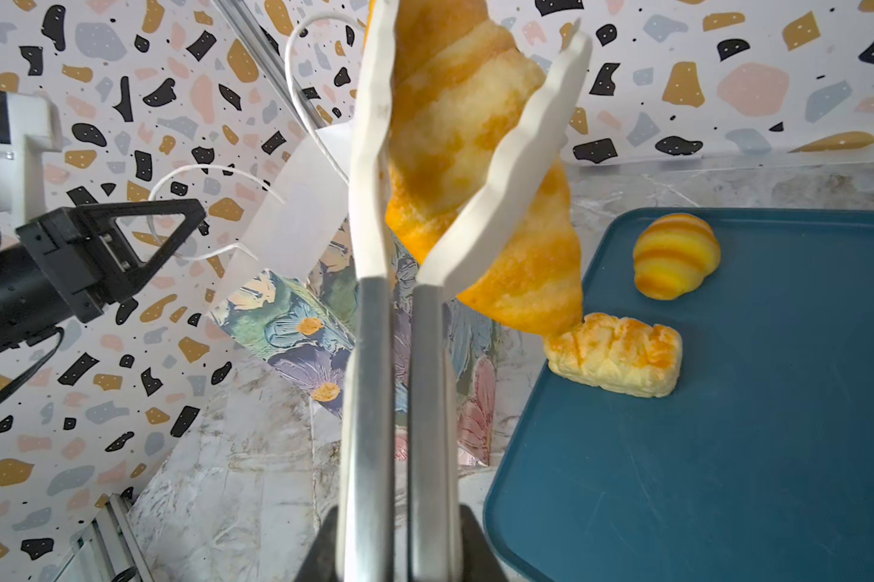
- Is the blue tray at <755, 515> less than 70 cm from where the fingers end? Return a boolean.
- True
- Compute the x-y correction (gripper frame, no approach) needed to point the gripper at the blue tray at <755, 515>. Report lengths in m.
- To line the gripper up with the blue tray at <755, 515> in its own frame, it should move 0.244 m to the right and 0.158 m down.
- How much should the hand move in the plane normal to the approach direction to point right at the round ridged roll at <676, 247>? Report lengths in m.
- Shift 0.261 m to the right and 0.041 m down.
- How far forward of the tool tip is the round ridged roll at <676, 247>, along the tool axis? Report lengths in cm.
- Estimated 28.7 cm.
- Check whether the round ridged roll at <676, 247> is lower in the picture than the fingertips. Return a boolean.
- False.
